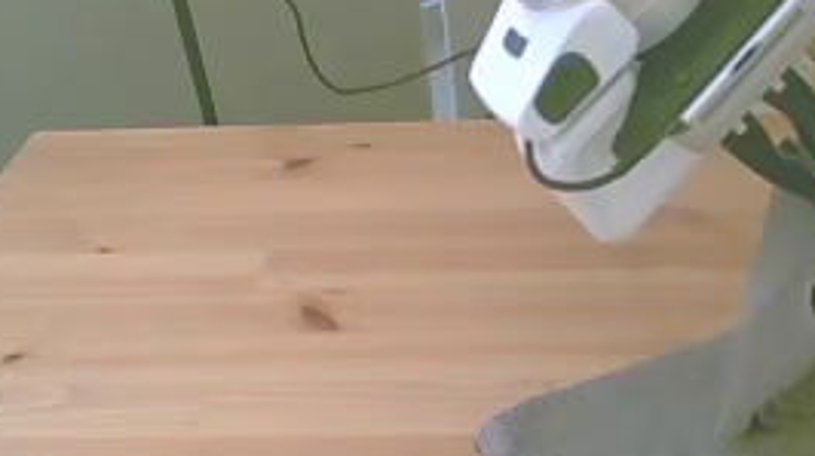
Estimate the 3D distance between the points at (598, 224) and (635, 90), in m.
0.067
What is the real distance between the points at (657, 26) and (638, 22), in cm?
0.9
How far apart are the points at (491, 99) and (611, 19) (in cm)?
7.1
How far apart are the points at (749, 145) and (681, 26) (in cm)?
9.4
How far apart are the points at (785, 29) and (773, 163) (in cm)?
7.5
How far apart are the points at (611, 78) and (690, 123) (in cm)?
5.9
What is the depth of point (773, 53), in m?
0.570
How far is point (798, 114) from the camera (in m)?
0.602
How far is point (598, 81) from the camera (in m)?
0.519
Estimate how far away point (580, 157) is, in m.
0.550
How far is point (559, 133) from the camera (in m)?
0.532
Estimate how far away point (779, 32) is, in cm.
56.6
